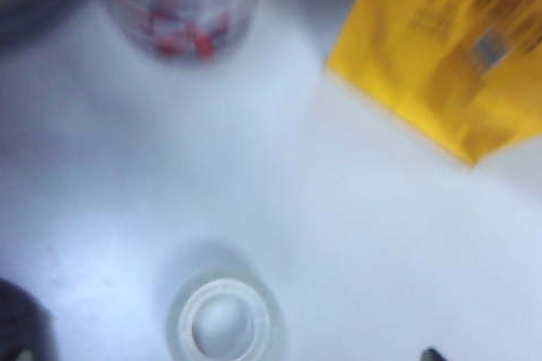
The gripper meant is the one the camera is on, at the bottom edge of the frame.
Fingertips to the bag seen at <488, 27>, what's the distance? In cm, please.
Around 15.6 cm to the bag seen at <488, 27>.

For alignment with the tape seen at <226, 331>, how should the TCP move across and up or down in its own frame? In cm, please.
Go 1.1 cm left and 9.4 cm down.

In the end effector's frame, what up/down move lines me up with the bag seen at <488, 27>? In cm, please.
The gripper should go 2.7 cm up.

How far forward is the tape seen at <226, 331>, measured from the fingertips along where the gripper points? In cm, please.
About 8.9 cm, forward only.

